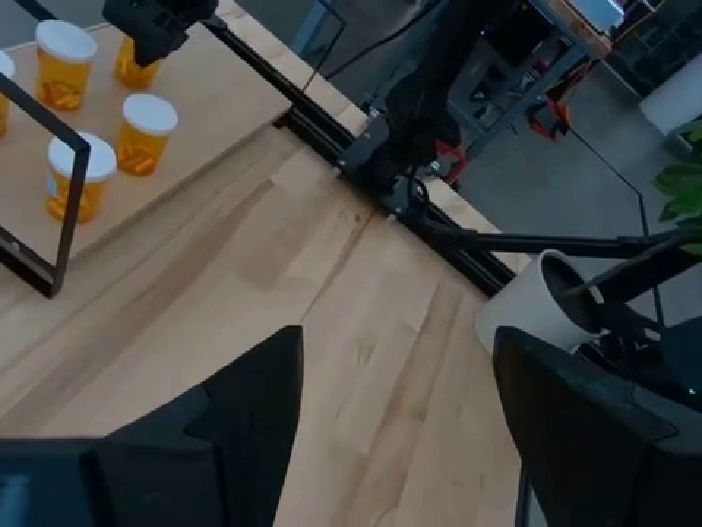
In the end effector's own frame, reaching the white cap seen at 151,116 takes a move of 195 millimeters left, 40 millimeters up and 336 millimeters forward.
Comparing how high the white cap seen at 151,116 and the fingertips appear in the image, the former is higher.
